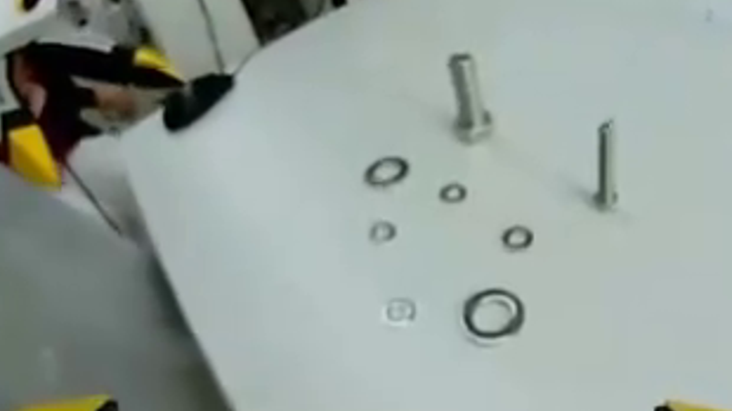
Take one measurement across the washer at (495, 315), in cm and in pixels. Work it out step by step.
Physical span ≈ 3.3 cm
Endpoints: (463, 315), (525, 315)
Span in the image = 525 − 463 = 62 px
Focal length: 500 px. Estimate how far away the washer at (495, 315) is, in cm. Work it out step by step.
Depth = focal length × physical span / span in the image = 500 × 3.3 / 62 = 26.6 cm
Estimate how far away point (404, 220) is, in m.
0.334
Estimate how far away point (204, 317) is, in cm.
31.7
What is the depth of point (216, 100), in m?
0.588
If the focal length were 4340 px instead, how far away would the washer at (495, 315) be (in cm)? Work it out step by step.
Depth = focal length × physical span / span in the image = 4340 × 3.3 / 62 = 231.0 cm
